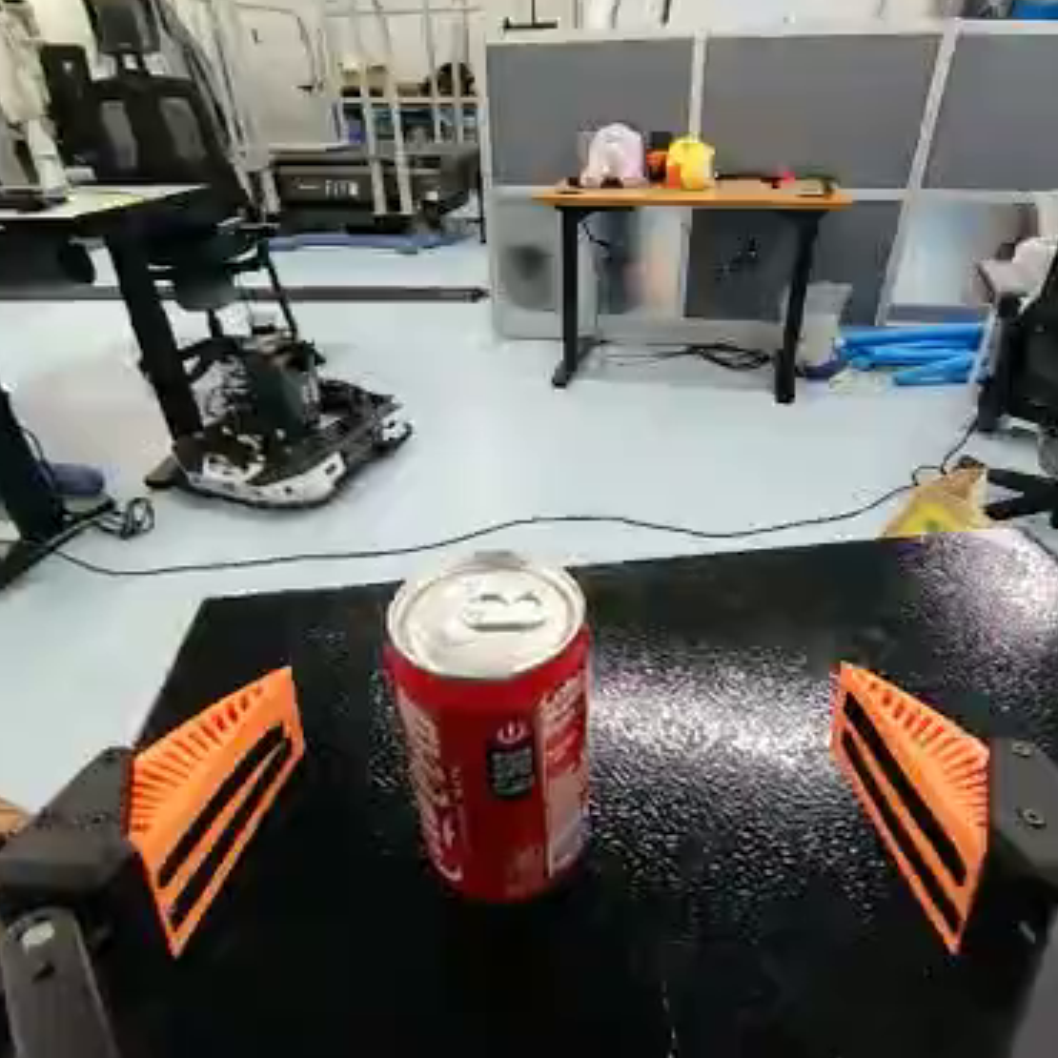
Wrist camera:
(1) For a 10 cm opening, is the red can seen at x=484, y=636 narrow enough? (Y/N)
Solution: Y
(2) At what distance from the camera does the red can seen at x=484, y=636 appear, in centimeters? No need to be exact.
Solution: I'd estimate 18 cm.
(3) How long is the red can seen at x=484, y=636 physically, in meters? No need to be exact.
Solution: Estimated 0.11 m.
